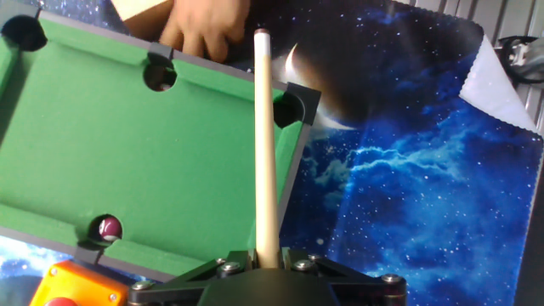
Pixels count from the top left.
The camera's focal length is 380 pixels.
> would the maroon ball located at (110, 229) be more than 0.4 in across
Yes
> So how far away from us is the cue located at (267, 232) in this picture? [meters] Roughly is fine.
0.16 m
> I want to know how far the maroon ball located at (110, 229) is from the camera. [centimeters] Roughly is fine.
39 cm
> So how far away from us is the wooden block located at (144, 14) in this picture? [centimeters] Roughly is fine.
43 cm
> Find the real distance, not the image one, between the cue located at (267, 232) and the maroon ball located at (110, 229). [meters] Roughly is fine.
0.29 m
